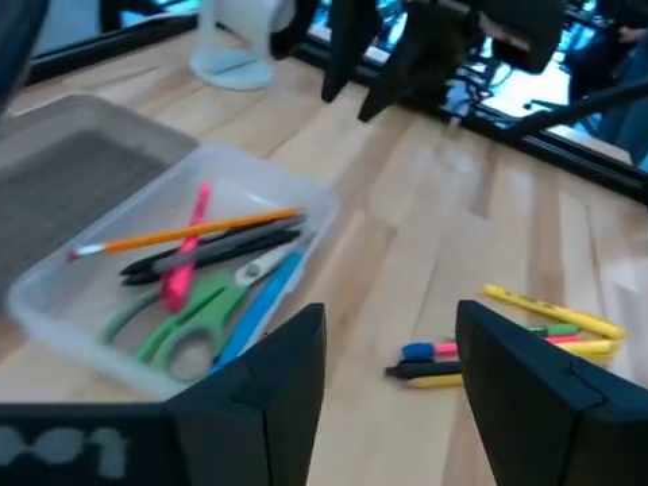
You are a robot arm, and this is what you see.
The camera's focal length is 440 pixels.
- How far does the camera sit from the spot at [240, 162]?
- 0.398 m
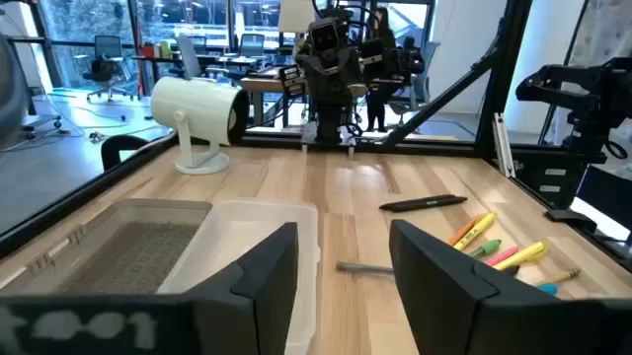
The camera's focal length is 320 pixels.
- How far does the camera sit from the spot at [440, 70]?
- 3.782 m
